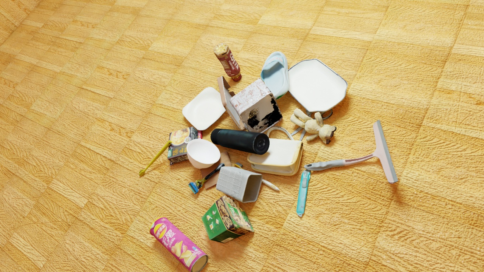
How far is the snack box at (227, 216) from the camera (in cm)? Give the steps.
Opposite edges: (204, 226), (244, 211)
Actual span across the view: about 12.9 cm
Span in pixels = sqrt((244 - 204)^2 + (226 - 211)^2) = 43 px
Focal length: about 350 px
Depth = focal length * actual span / span in pixels = 350 * 12.9 / 43 = 105.0 cm
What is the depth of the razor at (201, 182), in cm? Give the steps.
Opposite edges: (190, 187), (224, 165)
Actual span across the view: about 14.0 cm
Span in pixels = sqrt((224 - 190)^2 + (187 - 165)^2) = 40 px
Depth = focal length * actual span / span in pixels = 350 * 14.0 / 40 = 122.5 cm
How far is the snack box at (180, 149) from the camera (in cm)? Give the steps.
Opposite edges: (193, 127), (170, 164)
Actual span across the view: about 16.3 cm
Span in pixels = sqrt((193 - 170)^2 + (164 - 127)^2) = 44 px
Depth = focal length * actual span / span in pixels = 350 * 16.3 / 44 = 129.7 cm
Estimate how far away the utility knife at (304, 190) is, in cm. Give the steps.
Opposite edges: (307, 170), (299, 216)
Actual span across the view: about 14.3 cm
Span in pixels = sqrt((307 - 299)^2 + (216 - 170)^2) = 47 px
Depth = focal length * actual span / span in pixels = 350 * 14.3 / 47 = 106.5 cm
